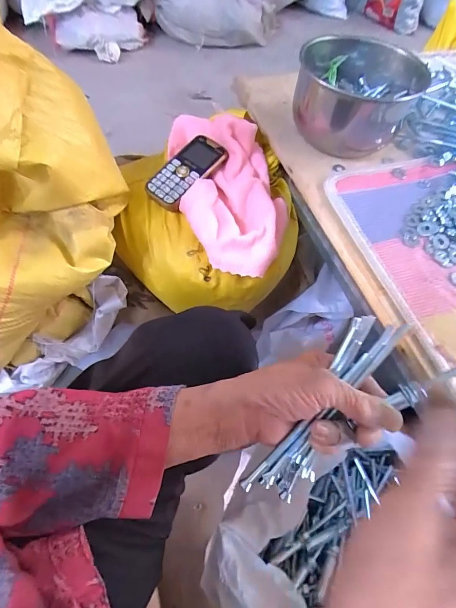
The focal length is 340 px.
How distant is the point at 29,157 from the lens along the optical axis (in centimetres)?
35.4

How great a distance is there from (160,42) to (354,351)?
5.993ft

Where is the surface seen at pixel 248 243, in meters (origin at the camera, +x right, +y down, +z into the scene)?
(0.026, -0.078, 0.447)

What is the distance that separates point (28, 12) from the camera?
1.319 metres

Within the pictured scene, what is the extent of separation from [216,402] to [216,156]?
1.222 feet

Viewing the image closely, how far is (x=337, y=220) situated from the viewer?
0.418 metres

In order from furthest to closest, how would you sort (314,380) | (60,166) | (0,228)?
(0,228) > (60,166) > (314,380)

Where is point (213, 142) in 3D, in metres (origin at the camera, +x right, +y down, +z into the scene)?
(-0.022, -0.234, 0.498)

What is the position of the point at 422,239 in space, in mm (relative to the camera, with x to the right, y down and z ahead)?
(230, -76, 407)

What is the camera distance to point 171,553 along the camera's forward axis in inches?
25.46

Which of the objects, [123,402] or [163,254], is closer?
[123,402]

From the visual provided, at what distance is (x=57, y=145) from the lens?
0.374m

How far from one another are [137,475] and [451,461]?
0.214 metres

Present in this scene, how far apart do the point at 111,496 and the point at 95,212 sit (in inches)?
12.96

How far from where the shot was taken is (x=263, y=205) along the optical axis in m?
0.464

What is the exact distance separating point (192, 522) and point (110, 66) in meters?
1.629

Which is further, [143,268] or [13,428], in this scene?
[143,268]

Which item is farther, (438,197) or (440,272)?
(438,197)

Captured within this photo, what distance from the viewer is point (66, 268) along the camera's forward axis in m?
0.409

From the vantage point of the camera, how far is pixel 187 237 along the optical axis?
1.544 ft

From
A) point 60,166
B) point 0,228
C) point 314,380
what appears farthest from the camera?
point 0,228

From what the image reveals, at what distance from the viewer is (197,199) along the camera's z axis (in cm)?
48.1

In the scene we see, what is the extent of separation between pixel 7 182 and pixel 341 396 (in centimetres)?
47.5
